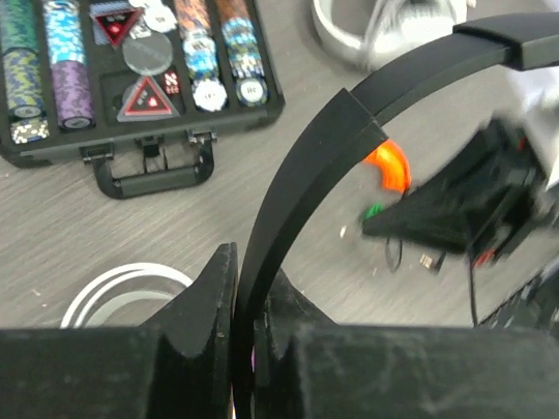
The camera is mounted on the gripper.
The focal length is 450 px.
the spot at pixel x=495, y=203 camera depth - 31.6 cm.
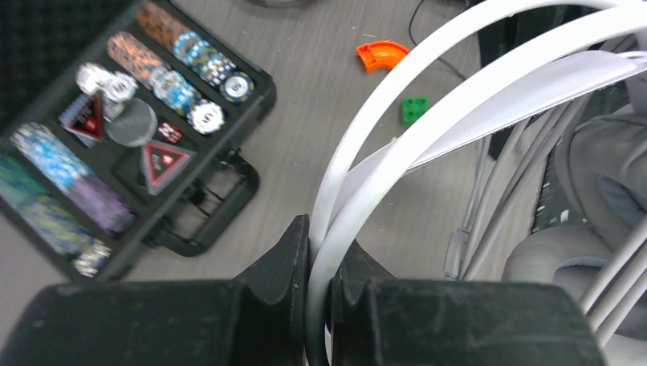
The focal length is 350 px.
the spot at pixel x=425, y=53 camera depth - 10.2 cm.
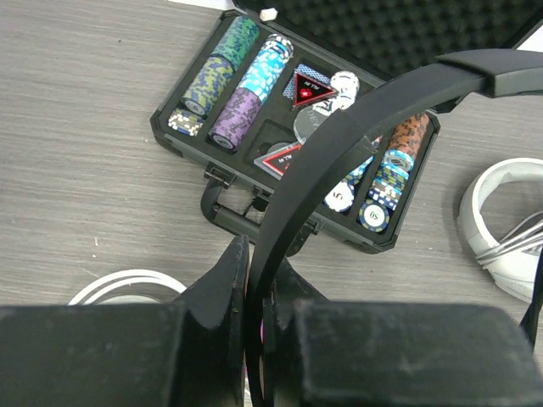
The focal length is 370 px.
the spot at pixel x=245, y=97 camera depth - 44.5 cm.
